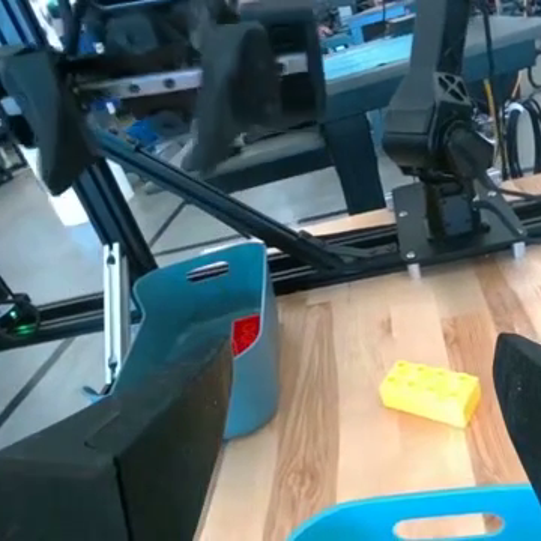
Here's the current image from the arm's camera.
**Moving the teal bin near [203, 298] so it sits at the yellow brick near [435, 392]: farther from the camera, or closer to the camera?**
closer

**To head to the teal bin near [203, 298], should the yellow brick near [435, 392] move down or up in the image?**
up

**To reach the teal bin near [203, 298], which way would the yellow brick near [435, 392] need to slide across the image, right or left?**
left

**Can you confirm whether the yellow brick near [435, 392] is narrower than 0.02 m? Yes or no?**
no

